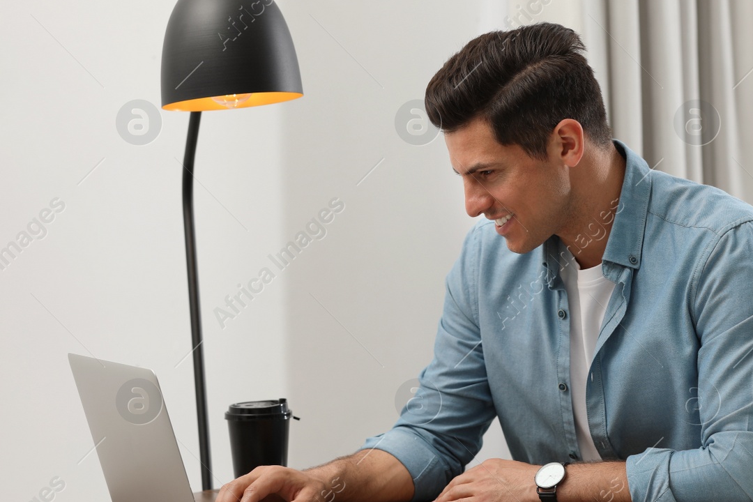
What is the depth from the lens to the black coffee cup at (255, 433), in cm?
427.1
